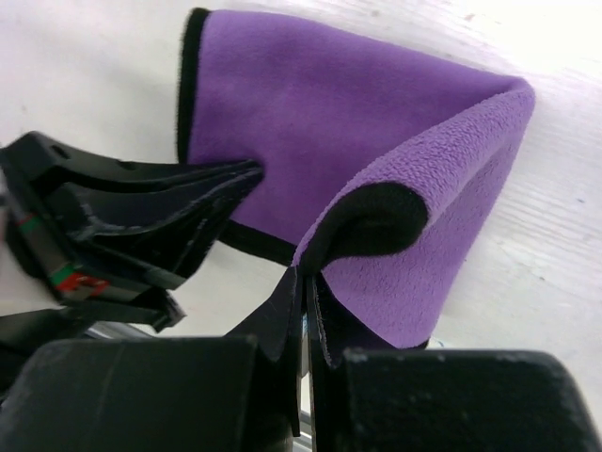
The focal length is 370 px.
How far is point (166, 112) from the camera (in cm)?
24.0
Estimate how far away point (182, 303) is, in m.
0.31
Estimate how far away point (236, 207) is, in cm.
22.5
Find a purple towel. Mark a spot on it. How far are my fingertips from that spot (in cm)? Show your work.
Where the fingertips would meet: at (305, 276), depth ≈ 14.9 cm
Purple towel: at (386, 143), depth ≈ 20.0 cm
Ahead = object depth - fingertip depth = 20.0 - 14.9 = 5.1 cm
Right of the fingertips ≈ 4.3 cm
Down from the fingertips ≈ -6.6 cm
Total distance = √(ahead² + right² + down²) = √(5.1² + 4.3² + (-6.6)²) = 9.4 cm
